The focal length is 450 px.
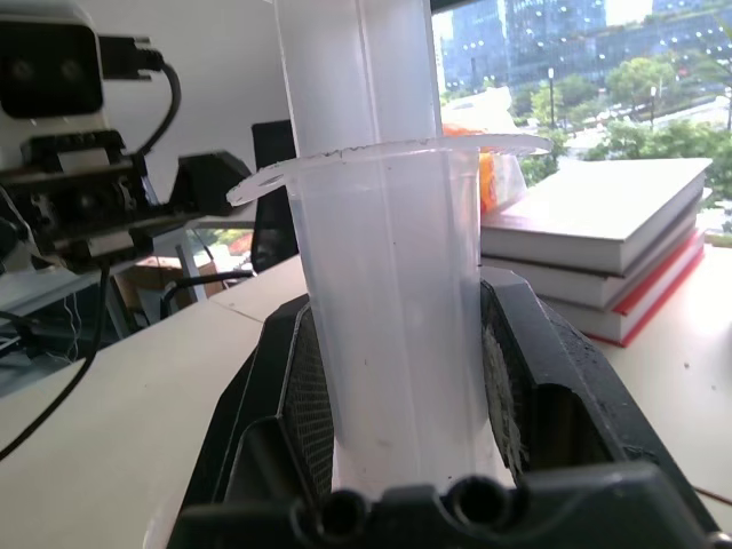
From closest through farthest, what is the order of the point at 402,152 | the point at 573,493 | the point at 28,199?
the point at 573,493
the point at 402,152
the point at 28,199

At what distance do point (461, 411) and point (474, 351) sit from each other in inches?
0.49

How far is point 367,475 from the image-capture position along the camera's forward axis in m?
0.090

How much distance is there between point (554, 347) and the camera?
65mm

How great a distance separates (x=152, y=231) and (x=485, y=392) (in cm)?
17.9

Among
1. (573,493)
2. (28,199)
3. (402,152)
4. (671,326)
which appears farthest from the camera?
(671,326)

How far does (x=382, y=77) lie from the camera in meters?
0.076

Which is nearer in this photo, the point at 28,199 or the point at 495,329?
the point at 495,329

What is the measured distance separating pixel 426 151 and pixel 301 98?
2.7cm

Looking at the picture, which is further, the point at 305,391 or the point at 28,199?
the point at 28,199

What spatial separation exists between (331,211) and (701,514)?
65mm

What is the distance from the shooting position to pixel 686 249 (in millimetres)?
441

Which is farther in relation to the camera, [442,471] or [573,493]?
[442,471]

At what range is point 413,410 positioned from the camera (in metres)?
0.088

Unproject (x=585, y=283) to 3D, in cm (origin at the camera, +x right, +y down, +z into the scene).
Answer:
(18.8, 0.7, 37.5)

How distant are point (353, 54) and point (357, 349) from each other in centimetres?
5.2

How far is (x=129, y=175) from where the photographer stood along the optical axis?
7.62 inches

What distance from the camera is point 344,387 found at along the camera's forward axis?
8.8 cm

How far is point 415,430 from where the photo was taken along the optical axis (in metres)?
0.089

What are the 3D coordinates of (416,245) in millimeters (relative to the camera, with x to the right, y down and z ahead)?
(10, -5, 79)

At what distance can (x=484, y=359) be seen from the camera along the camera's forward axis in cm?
8.5

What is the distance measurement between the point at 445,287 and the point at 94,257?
0.563 feet

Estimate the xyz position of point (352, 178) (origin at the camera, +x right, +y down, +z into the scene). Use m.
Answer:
(-0.001, -0.016, 0.075)
